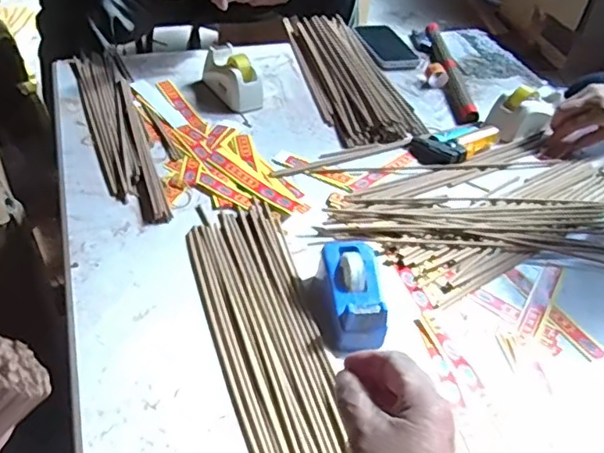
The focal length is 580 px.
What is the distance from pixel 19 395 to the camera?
8.52 inches

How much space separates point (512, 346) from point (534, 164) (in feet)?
1.08

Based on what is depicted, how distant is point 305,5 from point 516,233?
76.6 centimetres

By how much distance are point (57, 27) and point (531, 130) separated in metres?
0.81

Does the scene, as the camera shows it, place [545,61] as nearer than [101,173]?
No

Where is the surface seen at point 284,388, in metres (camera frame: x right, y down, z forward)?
(-0.016, 0.144, 0.512)

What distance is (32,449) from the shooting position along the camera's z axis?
667 mm

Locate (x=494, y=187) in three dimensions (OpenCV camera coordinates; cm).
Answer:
(25.0, -5.1, 76.8)

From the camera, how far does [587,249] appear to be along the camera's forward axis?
70.0 cm

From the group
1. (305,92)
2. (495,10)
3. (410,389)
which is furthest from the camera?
(495,10)

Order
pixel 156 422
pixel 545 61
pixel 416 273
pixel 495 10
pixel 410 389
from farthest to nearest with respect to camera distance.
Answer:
pixel 495 10
pixel 545 61
pixel 416 273
pixel 156 422
pixel 410 389

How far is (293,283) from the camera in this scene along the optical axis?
0.60 meters

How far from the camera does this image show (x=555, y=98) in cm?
86.3

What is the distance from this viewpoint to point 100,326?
0.54 meters

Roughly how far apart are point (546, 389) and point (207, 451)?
0.31 meters

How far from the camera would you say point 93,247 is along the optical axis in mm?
613

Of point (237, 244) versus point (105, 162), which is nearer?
point (237, 244)

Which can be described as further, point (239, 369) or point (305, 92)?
point (305, 92)

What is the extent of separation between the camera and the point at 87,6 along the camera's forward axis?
3.283ft

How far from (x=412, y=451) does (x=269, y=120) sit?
60.5cm

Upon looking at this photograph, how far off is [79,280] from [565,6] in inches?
76.17

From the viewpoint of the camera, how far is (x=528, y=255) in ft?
2.21

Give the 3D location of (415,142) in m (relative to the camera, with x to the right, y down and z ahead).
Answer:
(0.155, -0.116, 0.804)
